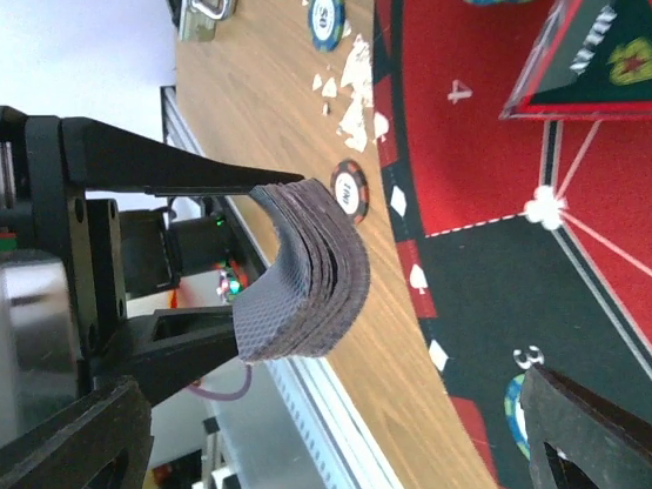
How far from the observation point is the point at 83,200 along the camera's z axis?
14.5 centimetres

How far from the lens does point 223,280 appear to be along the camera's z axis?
548mm

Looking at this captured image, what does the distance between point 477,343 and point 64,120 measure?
0.19m

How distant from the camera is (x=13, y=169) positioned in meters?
0.13

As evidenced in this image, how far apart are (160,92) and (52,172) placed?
63.4 cm

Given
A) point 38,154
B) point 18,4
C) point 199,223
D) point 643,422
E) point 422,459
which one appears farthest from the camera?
point 18,4

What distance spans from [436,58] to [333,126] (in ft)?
0.34

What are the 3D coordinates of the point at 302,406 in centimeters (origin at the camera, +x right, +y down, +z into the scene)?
(-2.3, 15.7, 44.7)

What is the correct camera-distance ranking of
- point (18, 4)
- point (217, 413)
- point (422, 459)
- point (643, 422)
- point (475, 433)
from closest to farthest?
point (643, 422), point (475, 433), point (422, 459), point (18, 4), point (217, 413)

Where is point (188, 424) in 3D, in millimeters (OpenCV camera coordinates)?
(-301, 396, 1014)

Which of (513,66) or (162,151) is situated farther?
(513,66)

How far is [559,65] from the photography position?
148 mm

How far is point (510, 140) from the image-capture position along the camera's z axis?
0.577 ft

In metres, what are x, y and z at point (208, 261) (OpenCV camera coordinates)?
(-0.128, 0.018, 0.504)

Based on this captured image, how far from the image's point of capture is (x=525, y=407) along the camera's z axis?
93mm

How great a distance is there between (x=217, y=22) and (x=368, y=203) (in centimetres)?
28.5

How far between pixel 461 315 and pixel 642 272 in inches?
3.50

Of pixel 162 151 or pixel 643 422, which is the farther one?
pixel 162 151

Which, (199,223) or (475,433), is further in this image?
(199,223)

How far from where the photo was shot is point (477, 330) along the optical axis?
212mm

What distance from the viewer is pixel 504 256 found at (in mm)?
190

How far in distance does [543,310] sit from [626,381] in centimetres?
3.6

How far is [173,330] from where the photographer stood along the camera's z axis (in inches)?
7.37
